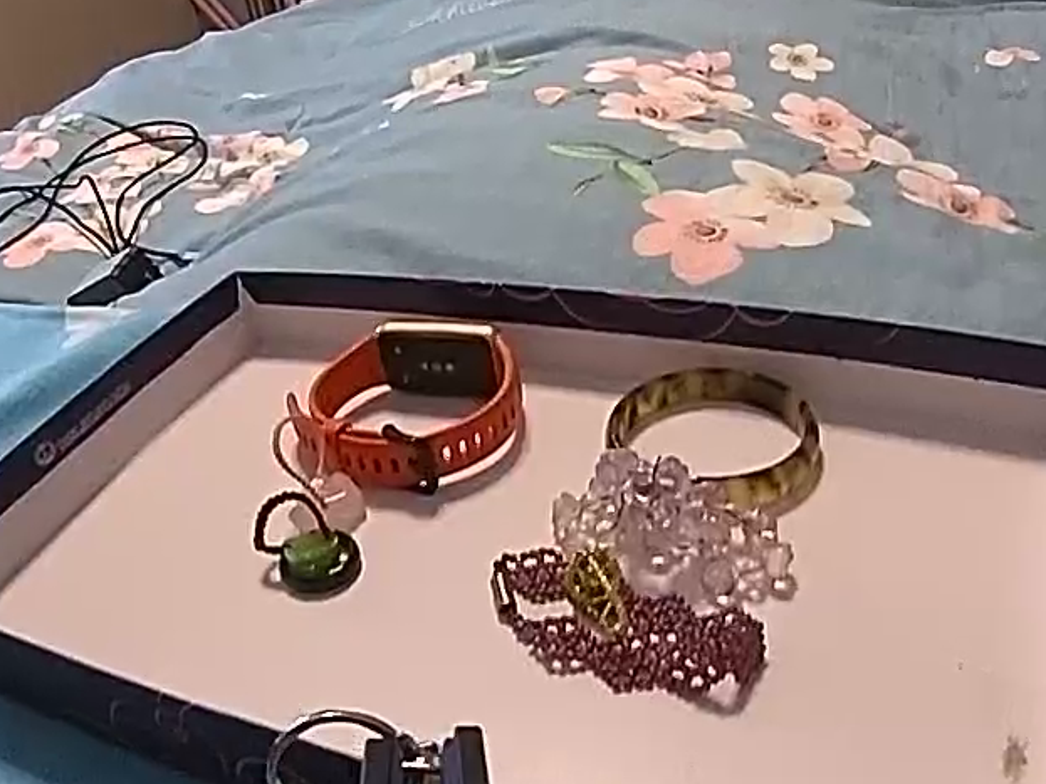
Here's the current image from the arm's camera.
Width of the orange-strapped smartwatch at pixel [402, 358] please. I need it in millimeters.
71

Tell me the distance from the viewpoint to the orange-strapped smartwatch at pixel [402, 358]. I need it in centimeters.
33.6

